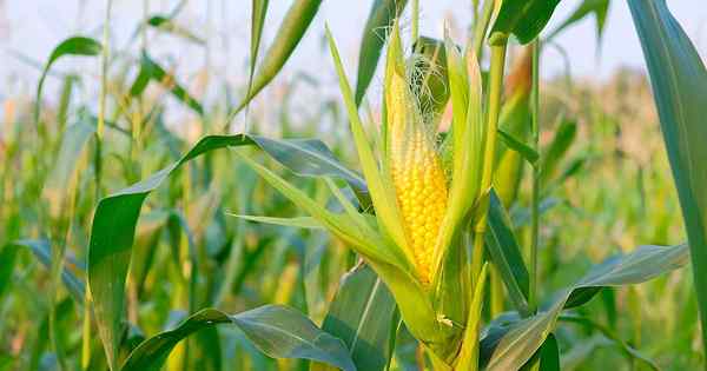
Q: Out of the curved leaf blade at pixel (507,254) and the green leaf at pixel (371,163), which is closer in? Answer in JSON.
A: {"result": "green leaf"}
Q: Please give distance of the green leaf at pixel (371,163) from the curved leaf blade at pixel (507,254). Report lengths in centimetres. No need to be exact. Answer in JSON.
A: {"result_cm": 25}
